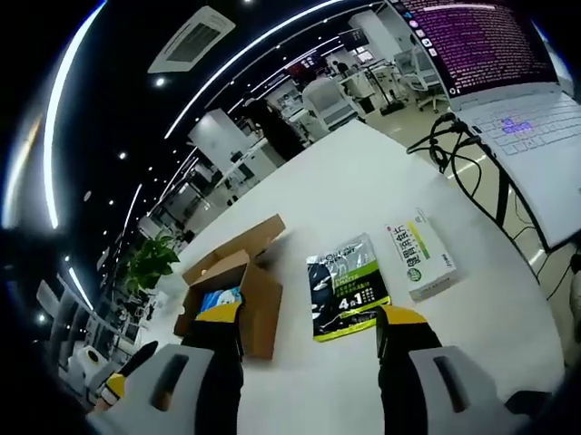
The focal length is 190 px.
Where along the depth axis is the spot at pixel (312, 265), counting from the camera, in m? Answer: 0.339 meters
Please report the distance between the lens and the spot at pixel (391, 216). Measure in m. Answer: 0.308 meters
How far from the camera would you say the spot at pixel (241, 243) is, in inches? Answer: 20.3 inches
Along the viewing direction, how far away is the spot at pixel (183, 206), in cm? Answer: 481.7 centimeters
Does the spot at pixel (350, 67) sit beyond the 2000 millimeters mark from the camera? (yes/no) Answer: yes
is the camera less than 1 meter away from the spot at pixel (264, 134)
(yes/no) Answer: no
